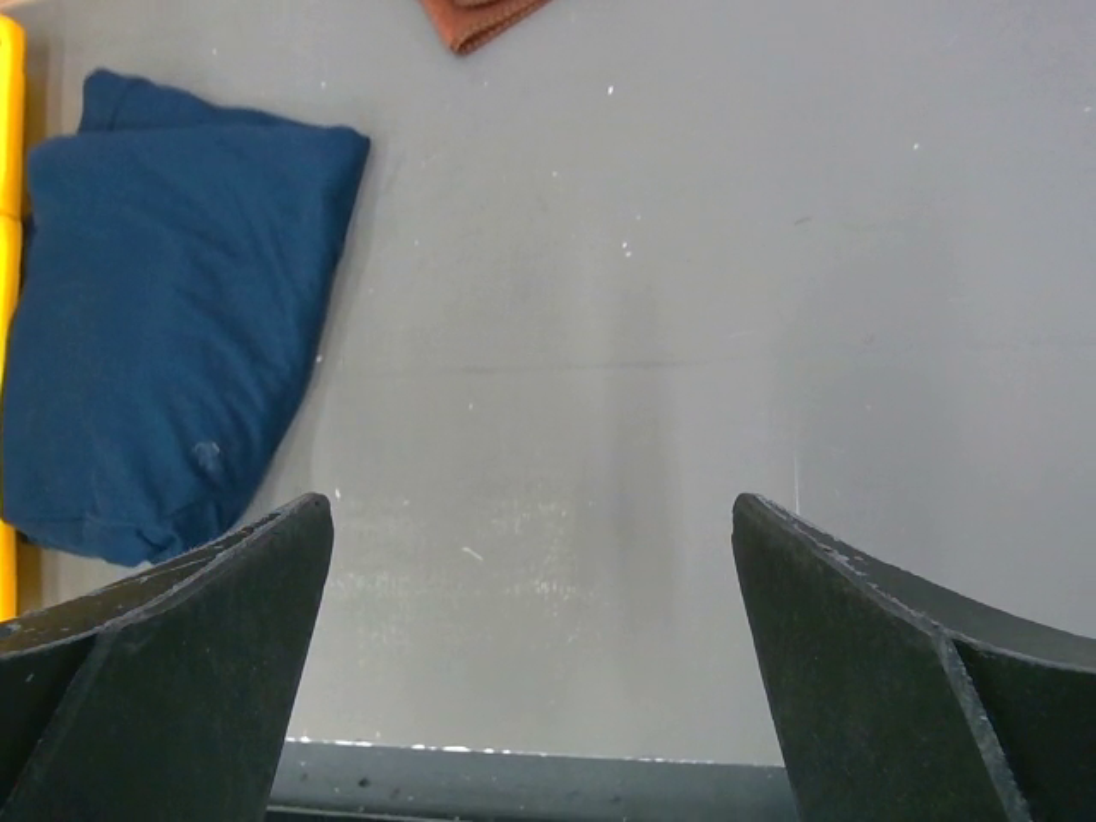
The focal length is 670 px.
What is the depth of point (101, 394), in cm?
32.6
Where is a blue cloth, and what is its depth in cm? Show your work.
Pixel: (192, 218)
Opposite edges: (98, 555), (211, 105)
Span in pixels = √((211 − 98)² + (555 − 105)²) = 464 px
Physical span ≈ 24.7 cm
Depth = focal length × physical span ÷ span in pixels = 670 × 24.7 ÷ 464 = 35.7 cm
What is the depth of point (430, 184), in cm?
35.6
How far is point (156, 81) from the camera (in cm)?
39.9
